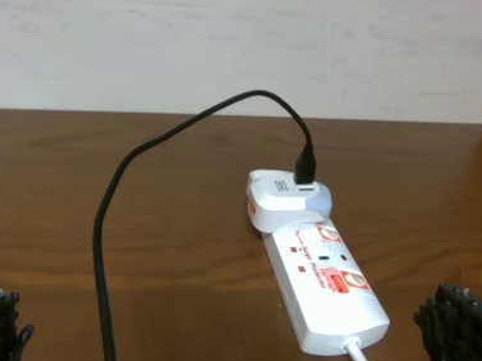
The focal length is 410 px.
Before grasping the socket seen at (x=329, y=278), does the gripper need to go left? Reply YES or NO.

NO

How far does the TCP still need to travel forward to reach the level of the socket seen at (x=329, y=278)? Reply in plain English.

Approx. 17.4 centimetres.

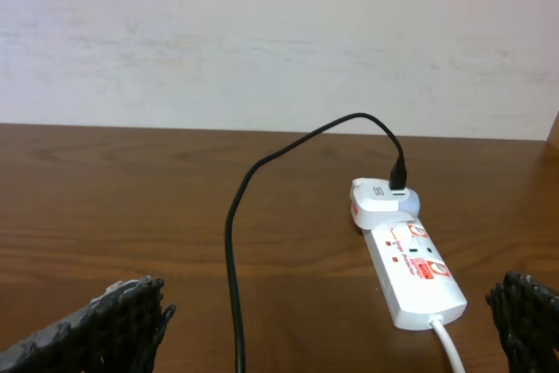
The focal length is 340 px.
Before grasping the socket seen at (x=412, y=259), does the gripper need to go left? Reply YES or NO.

NO

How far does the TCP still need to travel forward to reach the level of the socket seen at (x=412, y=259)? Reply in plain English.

Approx. 18.2 centimetres.

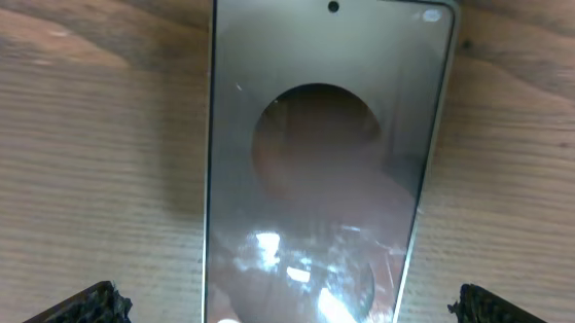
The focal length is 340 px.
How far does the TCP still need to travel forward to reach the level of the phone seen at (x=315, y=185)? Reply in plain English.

Approx. 3.7 centimetres.

